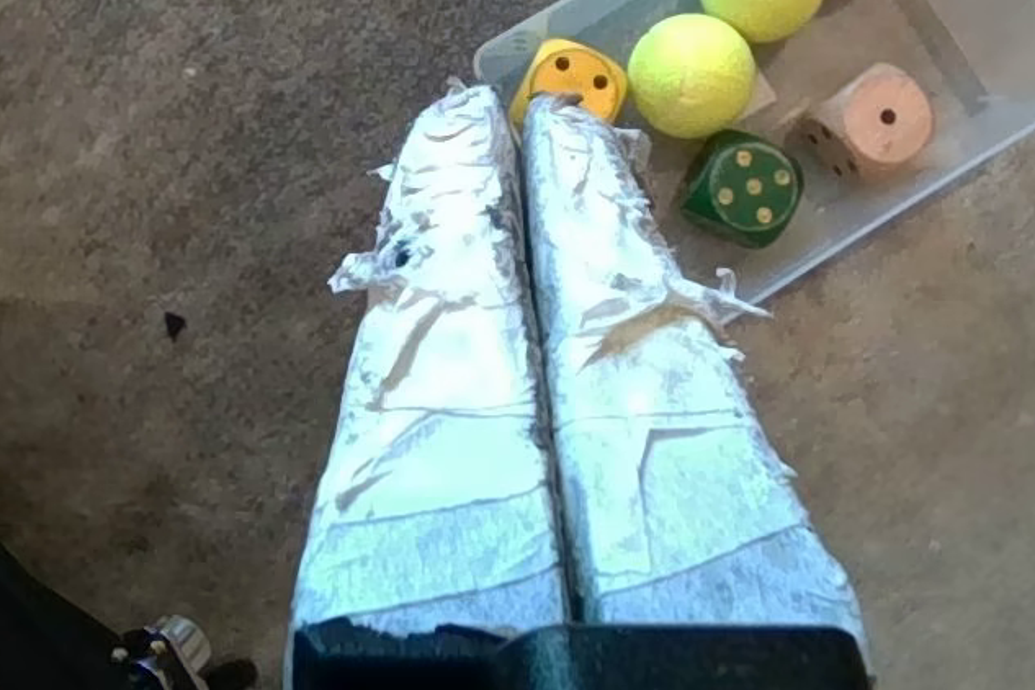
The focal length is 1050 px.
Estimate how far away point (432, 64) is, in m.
0.600
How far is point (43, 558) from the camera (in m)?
0.581
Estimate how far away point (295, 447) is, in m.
0.585
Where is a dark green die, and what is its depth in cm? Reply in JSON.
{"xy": [741, 193], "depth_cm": 54.2}
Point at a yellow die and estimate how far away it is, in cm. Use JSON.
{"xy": [595, 71], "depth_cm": 54.7}
